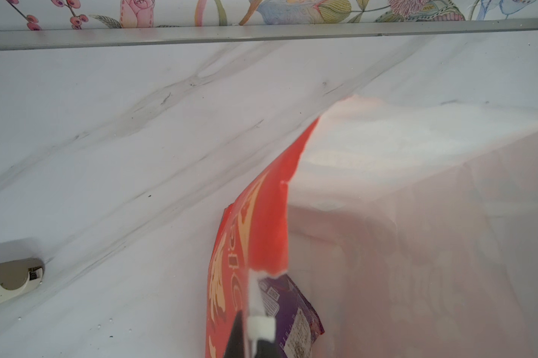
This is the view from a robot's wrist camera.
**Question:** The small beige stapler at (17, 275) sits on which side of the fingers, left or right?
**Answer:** left

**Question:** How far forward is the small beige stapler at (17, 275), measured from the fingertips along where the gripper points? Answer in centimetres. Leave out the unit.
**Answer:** 12.3

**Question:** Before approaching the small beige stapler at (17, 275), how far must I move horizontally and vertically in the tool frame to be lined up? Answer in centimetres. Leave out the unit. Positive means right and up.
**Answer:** (-23.1, -10.2)

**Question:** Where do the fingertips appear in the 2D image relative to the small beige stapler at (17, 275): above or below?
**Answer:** below

